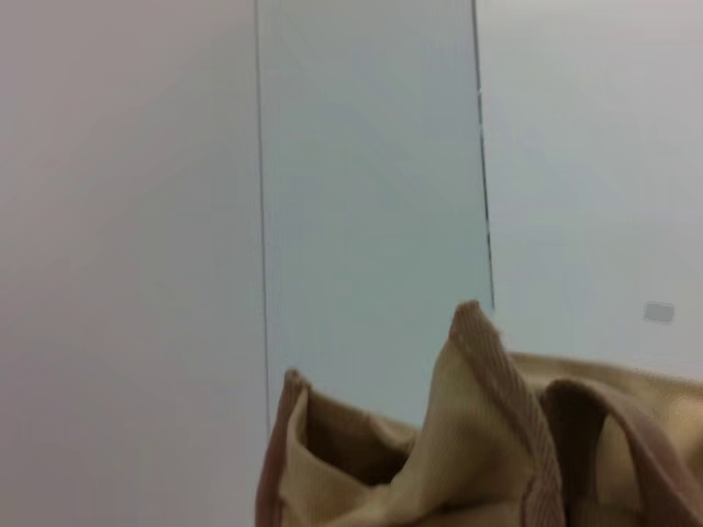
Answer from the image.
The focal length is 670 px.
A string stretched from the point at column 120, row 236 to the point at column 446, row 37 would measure 579 mm.
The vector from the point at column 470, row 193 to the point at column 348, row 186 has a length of 280 mm.
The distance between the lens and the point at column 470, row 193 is 931 mm.
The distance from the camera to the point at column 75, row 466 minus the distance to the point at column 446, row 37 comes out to -423 mm.
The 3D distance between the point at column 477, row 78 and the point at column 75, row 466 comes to 749 mm.
